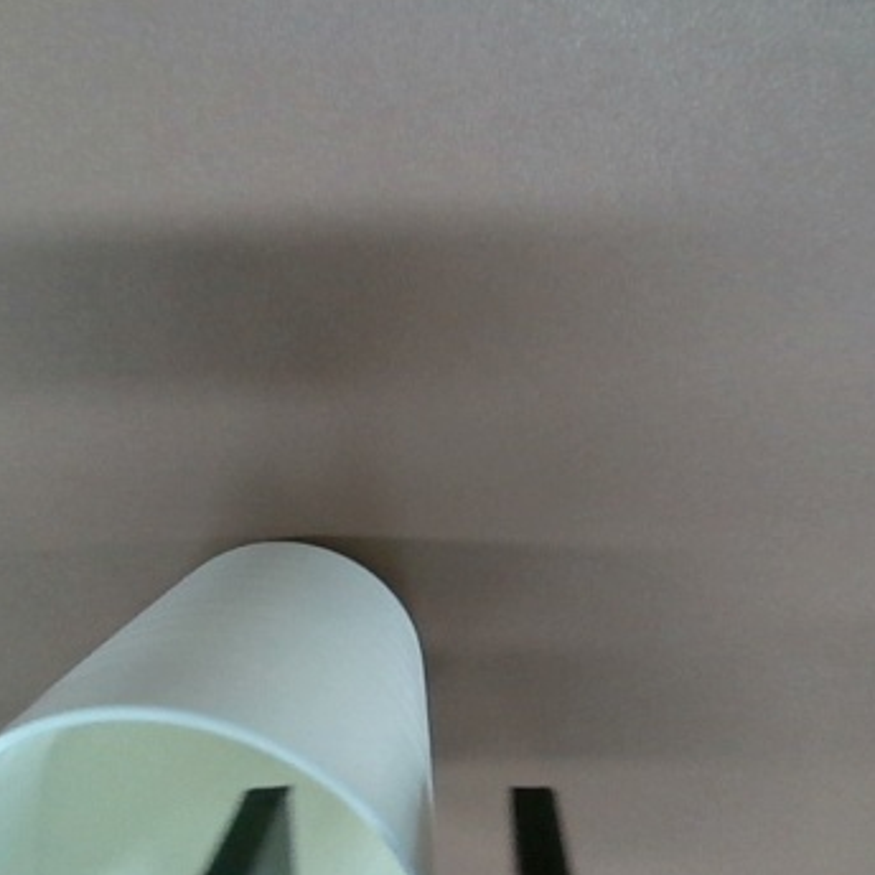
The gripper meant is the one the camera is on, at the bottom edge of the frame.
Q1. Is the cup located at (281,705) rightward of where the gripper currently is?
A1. No

